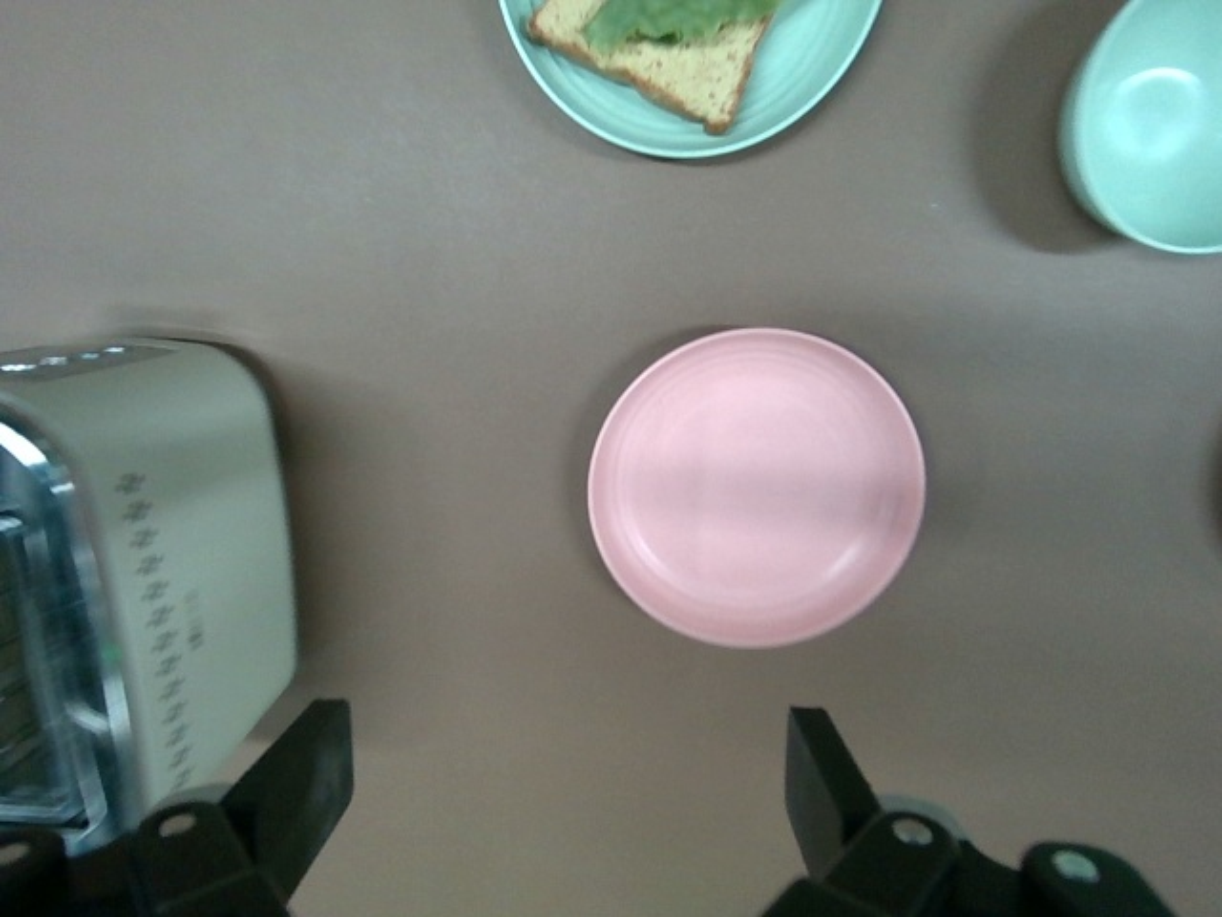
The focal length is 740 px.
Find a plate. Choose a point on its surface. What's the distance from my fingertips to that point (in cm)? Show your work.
Where the fingertips would meet: pixel (570, 746), depth: about 16.4 cm
Plate: pixel (757, 467), depth: about 45.9 cm
Forward = object depth - fingertip depth = 45.9 - 16.4 = 29.5 cm
Right of the fingertips: about 9.7 cm
Down from the fingertips: about -6.2 cm
Total distance = sqrt(forward^2 + right^2 + down^2) = sqrt(29.5^2 + 9.7^2 + (-6.2)^2) = 31.7 cm
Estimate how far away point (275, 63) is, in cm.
40.5
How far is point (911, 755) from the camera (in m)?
0.51
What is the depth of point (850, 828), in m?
0.11
